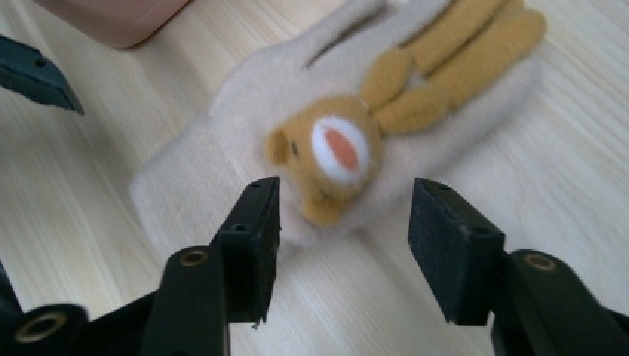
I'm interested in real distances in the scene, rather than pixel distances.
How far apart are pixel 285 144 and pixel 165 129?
4.19 inches

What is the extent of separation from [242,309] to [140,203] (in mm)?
96

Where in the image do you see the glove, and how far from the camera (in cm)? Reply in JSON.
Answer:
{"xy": [245, 156], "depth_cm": 13.6}

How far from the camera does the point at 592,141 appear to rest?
147 millimetres

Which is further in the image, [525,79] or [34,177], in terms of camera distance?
[34,177]

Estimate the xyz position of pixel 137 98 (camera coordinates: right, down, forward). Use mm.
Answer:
(-111, -50, 201)

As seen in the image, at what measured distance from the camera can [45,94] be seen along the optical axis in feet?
0.41

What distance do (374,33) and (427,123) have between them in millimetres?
53

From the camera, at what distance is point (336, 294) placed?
156mm

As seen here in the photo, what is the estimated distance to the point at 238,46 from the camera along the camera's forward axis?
19.4cm

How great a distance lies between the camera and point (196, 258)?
67 millimetres

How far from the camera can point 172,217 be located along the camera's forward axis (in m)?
0.14

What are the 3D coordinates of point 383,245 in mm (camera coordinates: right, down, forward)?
(34, 33, 156)

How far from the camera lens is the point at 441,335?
0.14m

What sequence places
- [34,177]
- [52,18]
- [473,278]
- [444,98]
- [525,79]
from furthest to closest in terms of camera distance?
[52,18] > [34,177] > [525,79] > [444,98] > [473,278]

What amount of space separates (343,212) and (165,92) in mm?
142

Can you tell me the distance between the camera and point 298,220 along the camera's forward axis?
130mm

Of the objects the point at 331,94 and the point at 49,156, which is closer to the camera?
the point at 331,94
